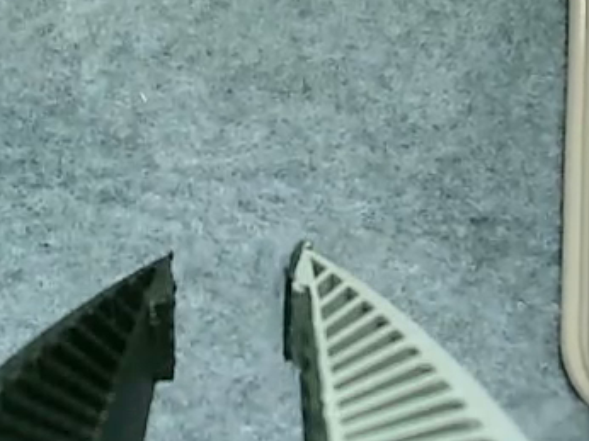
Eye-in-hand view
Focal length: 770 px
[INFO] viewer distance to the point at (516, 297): 7.8in
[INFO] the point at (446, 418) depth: 3.8in
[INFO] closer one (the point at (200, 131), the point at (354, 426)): the point at (354, 426)
